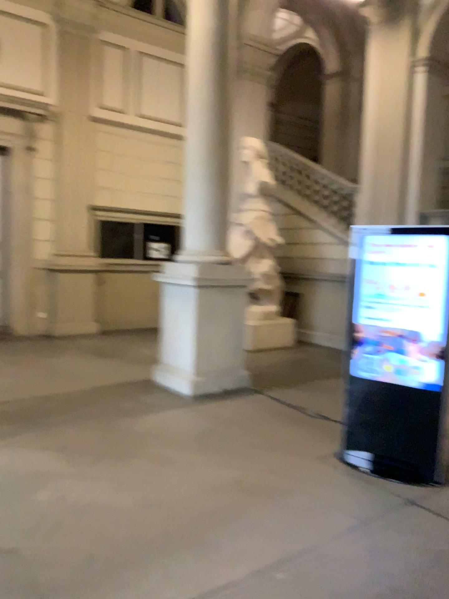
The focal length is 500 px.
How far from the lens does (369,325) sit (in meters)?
3.85

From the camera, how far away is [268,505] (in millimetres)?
3131

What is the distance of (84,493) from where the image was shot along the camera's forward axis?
319cm

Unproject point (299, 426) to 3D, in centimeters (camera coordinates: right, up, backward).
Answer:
(68, -117, -459)

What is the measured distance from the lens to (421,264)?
3623mm

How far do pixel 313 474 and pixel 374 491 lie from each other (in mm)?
428

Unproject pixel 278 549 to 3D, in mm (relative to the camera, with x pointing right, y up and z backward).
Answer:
(282, -1347, -2678)

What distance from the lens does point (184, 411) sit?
16.1ft

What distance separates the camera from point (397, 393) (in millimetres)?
3699

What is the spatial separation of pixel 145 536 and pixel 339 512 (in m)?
1.19

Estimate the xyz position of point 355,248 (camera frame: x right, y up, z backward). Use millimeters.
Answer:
(1008, 385, -3885)

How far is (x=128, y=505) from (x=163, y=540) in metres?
0.44

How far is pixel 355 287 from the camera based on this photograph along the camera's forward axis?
3906 mm

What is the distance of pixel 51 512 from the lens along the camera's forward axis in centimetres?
295

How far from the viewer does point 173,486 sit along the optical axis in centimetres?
333

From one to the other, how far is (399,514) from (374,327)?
4.37 feet
